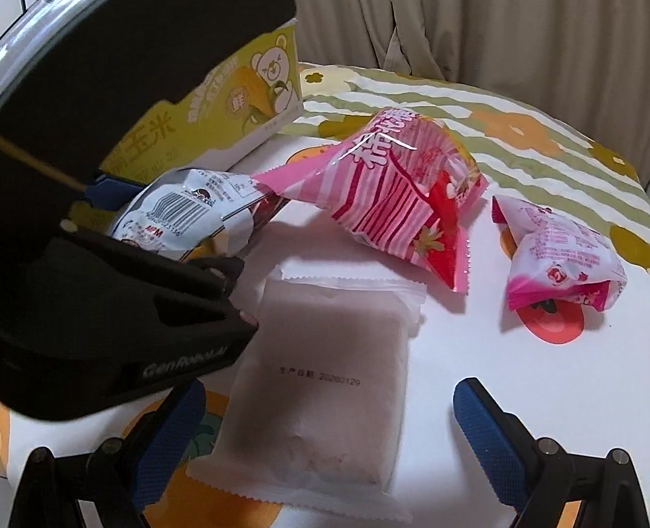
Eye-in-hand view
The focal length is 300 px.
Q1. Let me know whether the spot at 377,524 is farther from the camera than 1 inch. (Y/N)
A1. Y

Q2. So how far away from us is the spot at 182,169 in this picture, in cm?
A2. Its depth is about 13.9 centimetres.

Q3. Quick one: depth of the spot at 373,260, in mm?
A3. 162 millimetres from the camera.

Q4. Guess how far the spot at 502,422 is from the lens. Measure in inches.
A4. It's 2.7 inches away.

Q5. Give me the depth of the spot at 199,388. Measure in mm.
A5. Approximately 93 millimetres.

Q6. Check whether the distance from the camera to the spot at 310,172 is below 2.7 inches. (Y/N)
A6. N

